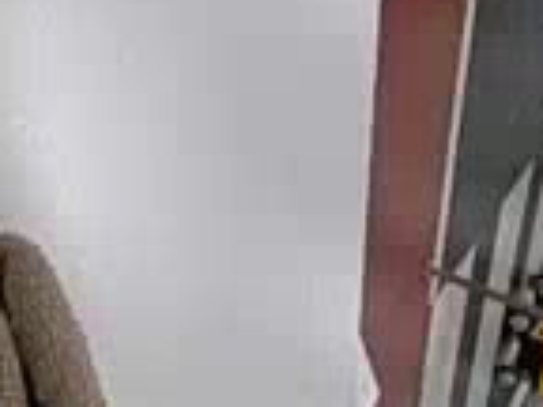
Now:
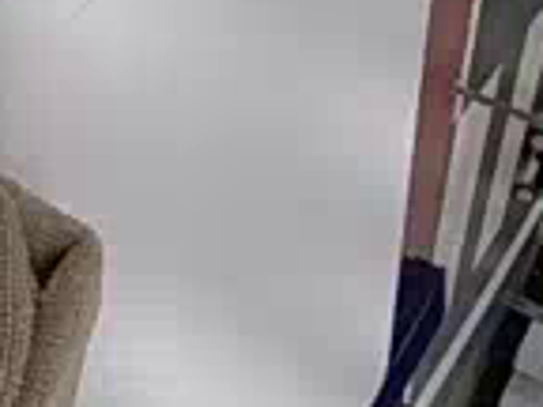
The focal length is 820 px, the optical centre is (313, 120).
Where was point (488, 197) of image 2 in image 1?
[469, 381]
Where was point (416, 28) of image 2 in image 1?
[350, 247]
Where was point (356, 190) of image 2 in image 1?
out of view
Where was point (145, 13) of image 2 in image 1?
hidden
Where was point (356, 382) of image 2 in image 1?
out of view
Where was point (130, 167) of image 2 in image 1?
out of view
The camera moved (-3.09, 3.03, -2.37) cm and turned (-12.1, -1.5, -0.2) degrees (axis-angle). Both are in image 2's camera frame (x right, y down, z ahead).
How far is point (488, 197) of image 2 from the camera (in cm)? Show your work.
In image 1: (469, 381)
Lens distortion: small
Without the rotation = (469, 381) rotated by (12.1, 1.5, 0.2) degrees = (484, 201)
Shift in x = 484 − 488 = -4 px, too small to triangulate
Depth by eye ≈ 502.4 cm
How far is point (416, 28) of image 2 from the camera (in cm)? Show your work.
In image 1: (350, 247)
Lens distortion: small
Without the rotation = (350, 247) rotated by (12.1, 1.5, 0.2) degrees = (371, 73)
Shift in x = 371 − 416 = -45 px
Pixels from centre = 371 − 313 = 58 px
Depth = (focal length × move right − pixels from centre × move ahead) ÷ shift = (820 × (-3.09) − 58 × (-2.37)) ÷ (-45) = (-2533.8 − (-137.46)) ÷ (-45) = -2396.34 ÷ (-45) = 53.3 cm
